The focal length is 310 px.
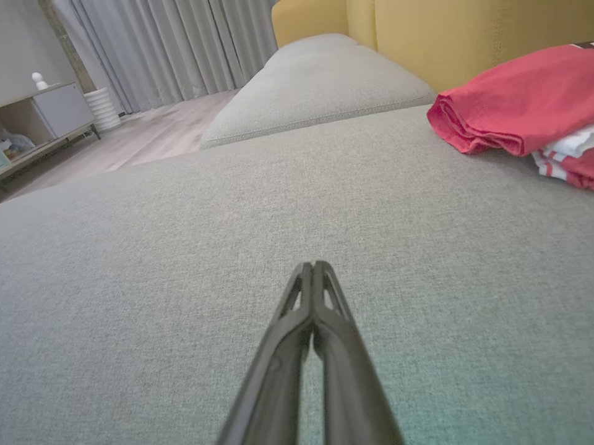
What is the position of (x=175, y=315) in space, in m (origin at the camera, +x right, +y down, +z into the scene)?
(-0.076, 0.058, 0.189)

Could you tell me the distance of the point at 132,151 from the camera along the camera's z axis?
7.199 feet

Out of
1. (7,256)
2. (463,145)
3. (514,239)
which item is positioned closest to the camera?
(514,239)

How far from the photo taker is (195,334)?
0.175 metres

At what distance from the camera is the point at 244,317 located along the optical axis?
17.6cm

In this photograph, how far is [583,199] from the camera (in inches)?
7.45

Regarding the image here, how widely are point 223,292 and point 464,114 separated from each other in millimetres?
247

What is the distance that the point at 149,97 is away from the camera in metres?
3.668

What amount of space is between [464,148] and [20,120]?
3.071m

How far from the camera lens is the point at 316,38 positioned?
232.3cm

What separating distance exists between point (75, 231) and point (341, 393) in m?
0.341

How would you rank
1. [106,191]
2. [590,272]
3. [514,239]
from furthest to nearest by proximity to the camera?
[106,191] > [514,239] > [590,272]

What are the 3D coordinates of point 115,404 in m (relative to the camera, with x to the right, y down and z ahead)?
(-0.097, 0.097, 0.155)

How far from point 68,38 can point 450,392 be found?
3.812 m

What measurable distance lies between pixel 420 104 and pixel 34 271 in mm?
663

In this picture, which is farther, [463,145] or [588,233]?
[463,145]

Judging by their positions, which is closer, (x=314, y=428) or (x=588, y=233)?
(x=314, y=428)

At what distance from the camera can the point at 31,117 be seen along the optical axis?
229.7 cm

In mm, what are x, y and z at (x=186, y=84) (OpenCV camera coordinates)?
(-1240, -1545, 3585)

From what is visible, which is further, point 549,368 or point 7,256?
point 7,256

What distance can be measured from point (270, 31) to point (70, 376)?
3739mm

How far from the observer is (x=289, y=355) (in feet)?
0.221

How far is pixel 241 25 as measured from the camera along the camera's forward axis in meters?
3.269
